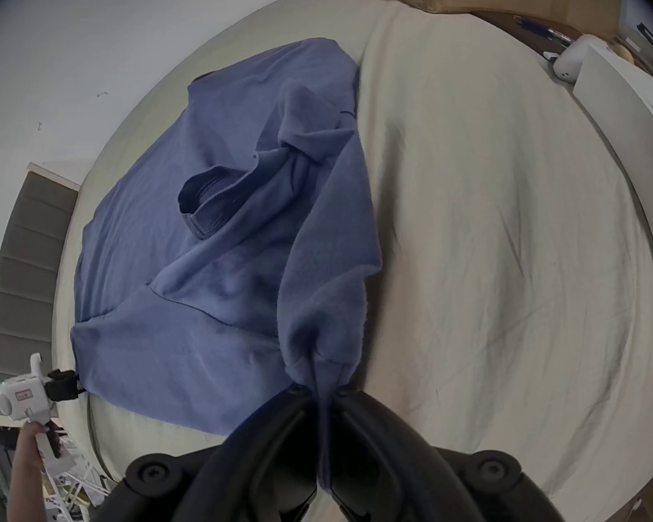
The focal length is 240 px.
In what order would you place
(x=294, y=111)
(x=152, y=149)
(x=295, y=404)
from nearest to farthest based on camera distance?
(x=295, y=404), (x=294, y=111), (x=152, y=149)

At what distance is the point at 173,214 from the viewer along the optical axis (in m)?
0.205

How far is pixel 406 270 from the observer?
4.65 inches

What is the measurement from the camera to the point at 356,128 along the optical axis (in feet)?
0.493

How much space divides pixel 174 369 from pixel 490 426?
0.739 feet

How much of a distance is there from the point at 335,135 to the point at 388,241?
78 millimetres

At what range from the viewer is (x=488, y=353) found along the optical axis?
0.305 feet

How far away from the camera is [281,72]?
0.665 feet

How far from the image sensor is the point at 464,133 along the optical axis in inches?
4.97

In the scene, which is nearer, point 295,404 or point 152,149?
point 295,404

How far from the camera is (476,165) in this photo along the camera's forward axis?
119 mm

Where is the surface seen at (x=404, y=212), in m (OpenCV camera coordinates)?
(0.043, -0.027, 0.126)

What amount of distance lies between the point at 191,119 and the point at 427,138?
255mm

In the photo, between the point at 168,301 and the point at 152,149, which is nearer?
the point at 168,301

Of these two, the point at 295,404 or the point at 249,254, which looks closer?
the point at 295,404

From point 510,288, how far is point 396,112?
5.41 inches

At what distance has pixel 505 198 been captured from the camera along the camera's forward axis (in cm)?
10.8

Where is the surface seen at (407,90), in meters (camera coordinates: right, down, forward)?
(0.064, -0.135, 0.151)

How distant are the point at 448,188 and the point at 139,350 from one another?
0.293 m

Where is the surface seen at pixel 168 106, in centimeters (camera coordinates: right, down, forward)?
(-32.4, -32.8, 35.7)

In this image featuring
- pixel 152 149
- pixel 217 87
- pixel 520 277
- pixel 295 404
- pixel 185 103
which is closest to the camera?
pixel 295 404

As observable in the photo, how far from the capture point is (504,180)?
0.111 meters
